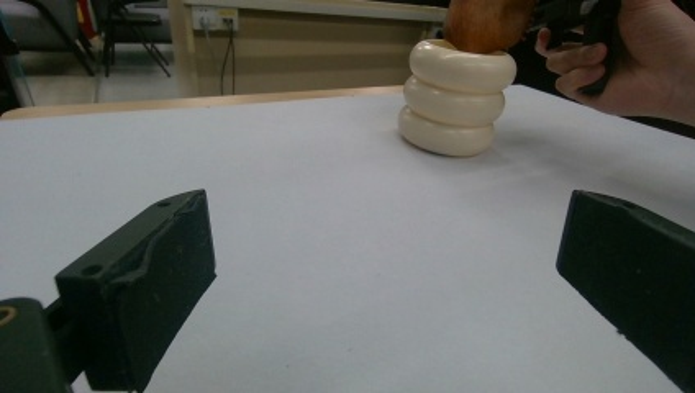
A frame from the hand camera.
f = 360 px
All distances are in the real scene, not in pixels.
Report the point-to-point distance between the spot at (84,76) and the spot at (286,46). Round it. 7 feet
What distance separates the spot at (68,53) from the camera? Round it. 10 feet
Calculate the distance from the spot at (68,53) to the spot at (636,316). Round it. 13 feet
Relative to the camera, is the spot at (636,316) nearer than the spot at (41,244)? yes
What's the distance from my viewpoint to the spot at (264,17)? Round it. 5 feet
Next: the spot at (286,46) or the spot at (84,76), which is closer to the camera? the spot at (286,46)
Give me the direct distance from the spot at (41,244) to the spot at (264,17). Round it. 5 feet
